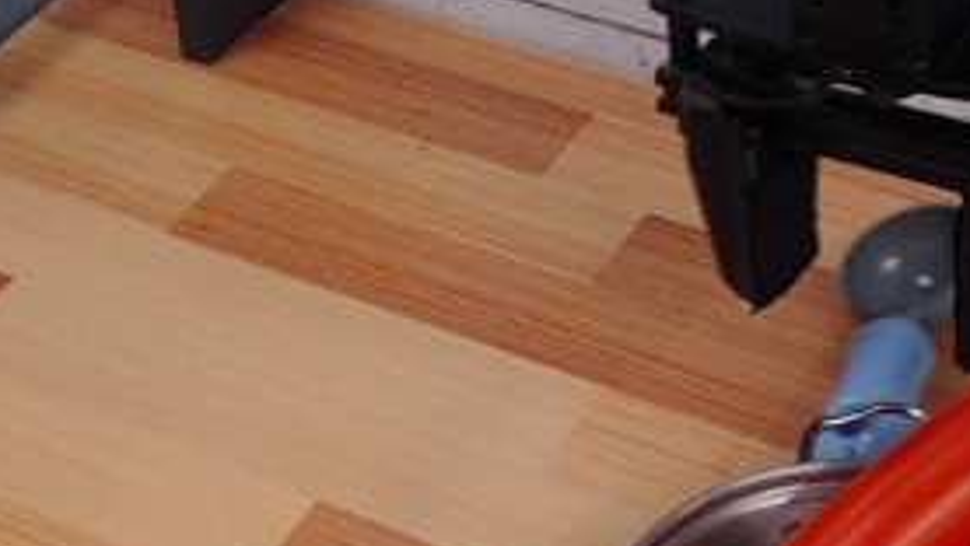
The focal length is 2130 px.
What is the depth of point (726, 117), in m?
0.42
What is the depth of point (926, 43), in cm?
38.8
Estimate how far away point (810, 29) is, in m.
0.40
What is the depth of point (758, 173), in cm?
43.3
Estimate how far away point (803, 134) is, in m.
0.42
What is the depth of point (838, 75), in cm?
39.9
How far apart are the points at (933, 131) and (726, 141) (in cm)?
4.2
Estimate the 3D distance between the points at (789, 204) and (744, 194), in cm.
2.1
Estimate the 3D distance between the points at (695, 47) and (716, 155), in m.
0.02
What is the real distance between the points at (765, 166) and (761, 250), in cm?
1.9
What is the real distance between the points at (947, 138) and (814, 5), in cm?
3.8
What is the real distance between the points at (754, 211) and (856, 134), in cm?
3.0
